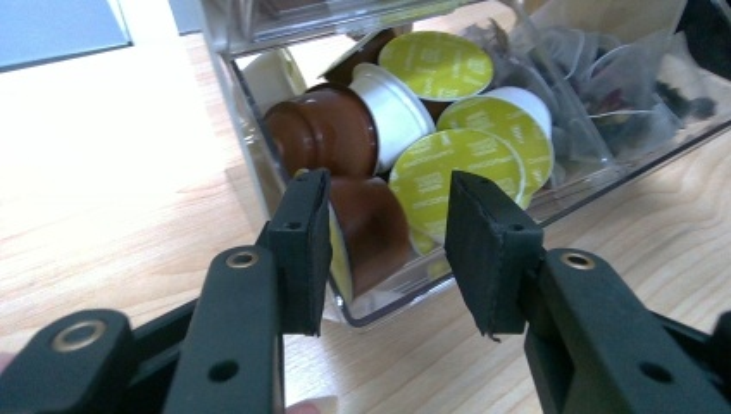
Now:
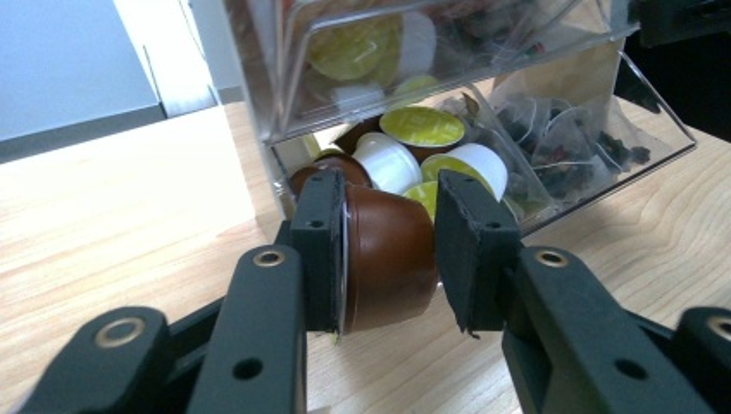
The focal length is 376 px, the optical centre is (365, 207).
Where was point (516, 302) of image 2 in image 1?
on the gripper
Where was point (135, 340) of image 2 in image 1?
on the gripper
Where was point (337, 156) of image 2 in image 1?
[329, 87]
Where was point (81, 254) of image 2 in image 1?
[0, 211]
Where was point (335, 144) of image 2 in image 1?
[324, 78]
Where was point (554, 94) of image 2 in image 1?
[600, 29]
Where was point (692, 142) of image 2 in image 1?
out of view
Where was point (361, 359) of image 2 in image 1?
[353, 351]
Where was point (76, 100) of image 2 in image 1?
[30, 34]
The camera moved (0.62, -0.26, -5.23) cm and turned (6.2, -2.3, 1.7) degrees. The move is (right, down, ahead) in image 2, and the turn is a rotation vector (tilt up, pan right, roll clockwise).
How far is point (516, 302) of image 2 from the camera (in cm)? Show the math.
Match in image 1: it moves with the camera, so can't triangulate
Estimated depth ≈ 7.4 cm
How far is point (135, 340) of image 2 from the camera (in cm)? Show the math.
Match in image 1: it moves with the camera, so can't triangulate
Estimated depth ≈ 5.5 cm
